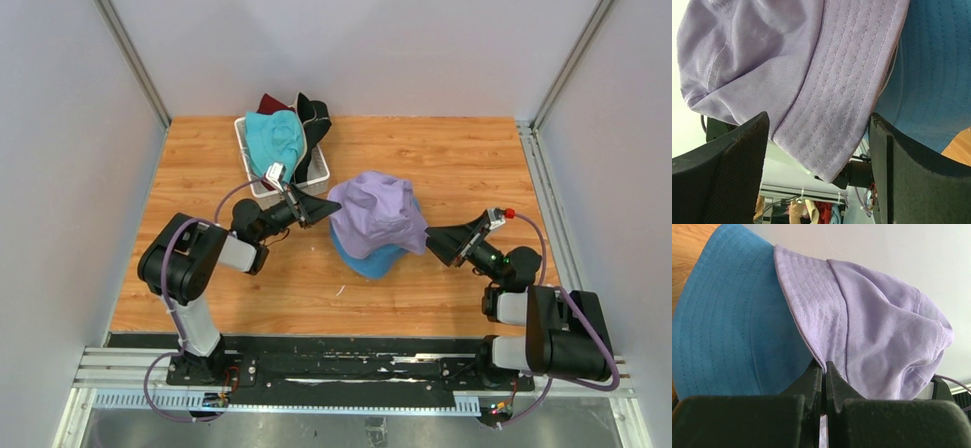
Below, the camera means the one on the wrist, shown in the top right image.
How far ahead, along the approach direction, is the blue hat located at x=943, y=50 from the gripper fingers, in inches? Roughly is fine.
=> About 1 inch
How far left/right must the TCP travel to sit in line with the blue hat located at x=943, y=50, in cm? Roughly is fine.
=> Right 7 centimetres
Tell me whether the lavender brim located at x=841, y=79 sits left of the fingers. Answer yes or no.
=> No
